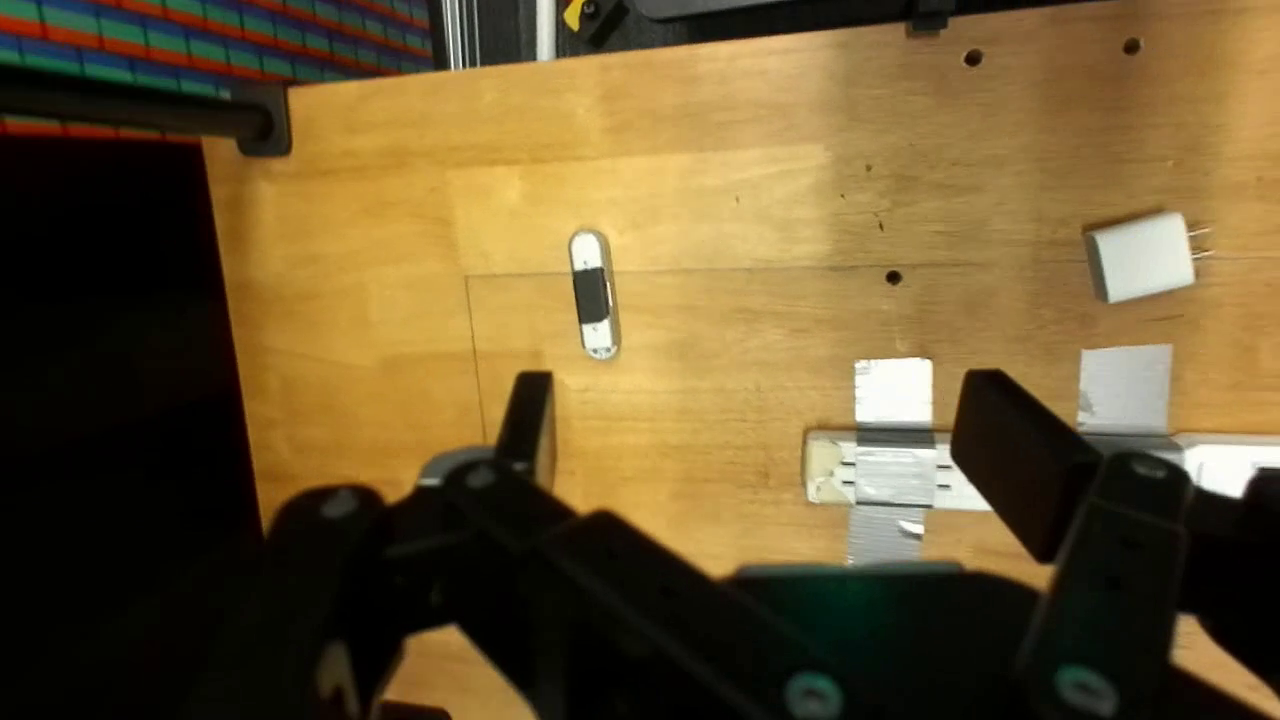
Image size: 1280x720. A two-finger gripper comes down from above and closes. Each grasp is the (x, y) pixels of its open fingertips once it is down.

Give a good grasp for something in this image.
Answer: [[561, 299], [640, 280]]

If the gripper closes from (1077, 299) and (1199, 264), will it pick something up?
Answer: Yes

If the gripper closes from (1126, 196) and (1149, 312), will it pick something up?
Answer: Yes

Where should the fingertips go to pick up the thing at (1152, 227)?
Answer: [[1070, 272], [1196, 240]]

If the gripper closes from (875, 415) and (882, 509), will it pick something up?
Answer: Yes

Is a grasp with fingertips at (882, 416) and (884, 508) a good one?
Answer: Yes

